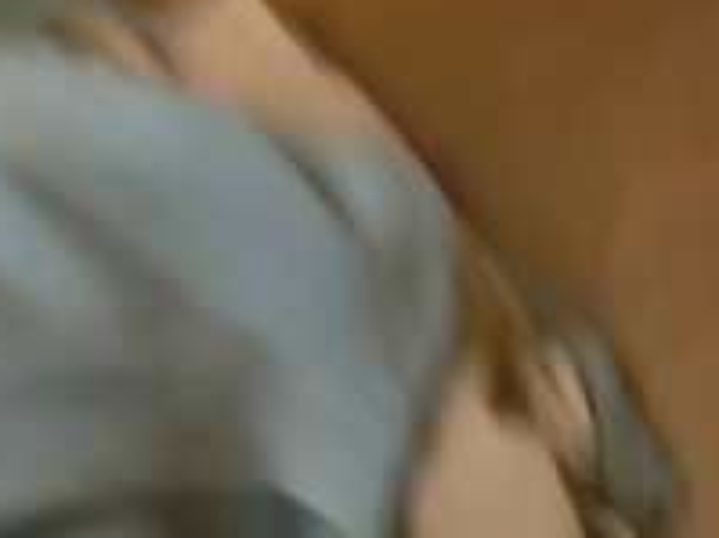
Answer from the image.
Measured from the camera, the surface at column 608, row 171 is 31.8 centimeters away.
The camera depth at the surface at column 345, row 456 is 25.7 centimeters.
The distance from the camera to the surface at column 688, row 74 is 32.1 centimeters.
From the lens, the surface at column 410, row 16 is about 34.5 centimeters away.
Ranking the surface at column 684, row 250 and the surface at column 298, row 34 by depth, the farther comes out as the surface at column 298, row 34.
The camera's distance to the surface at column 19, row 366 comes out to 19.6 centimeters.
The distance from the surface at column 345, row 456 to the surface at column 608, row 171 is 10.9 centimeters.
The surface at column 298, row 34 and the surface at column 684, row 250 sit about 12.4 centimeters from each other.
